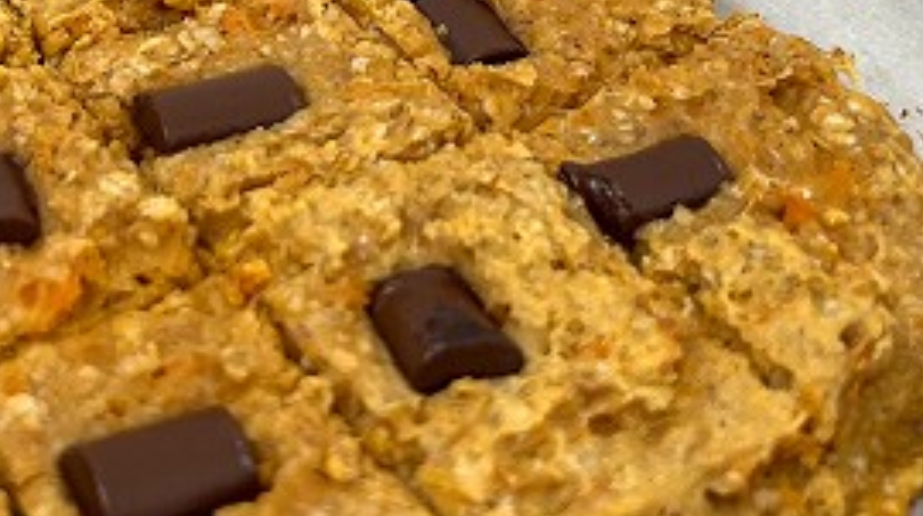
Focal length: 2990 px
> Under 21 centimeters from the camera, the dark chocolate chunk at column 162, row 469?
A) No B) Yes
A
